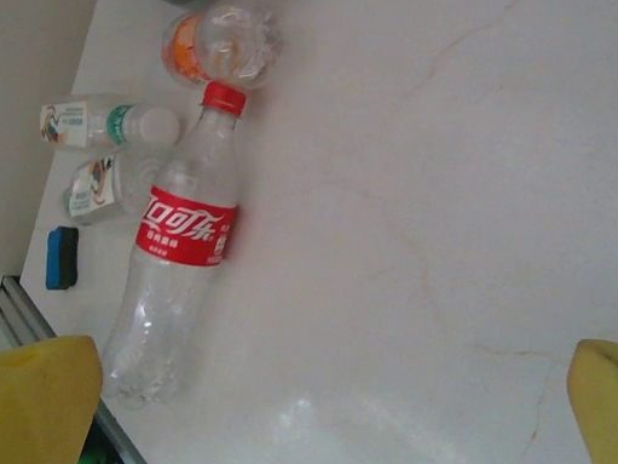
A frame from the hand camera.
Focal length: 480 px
- Hey, how wide's the small blue block at <62, 257>, in millimeters? Number only.
= 36
- How far off is the small blue block at <62, 257> from whoever took this picture, in millimeters? Number only.
= 531
- What is the longest dimension of the small blue block at <62, 257>, in millimeters? Number only.
= 70
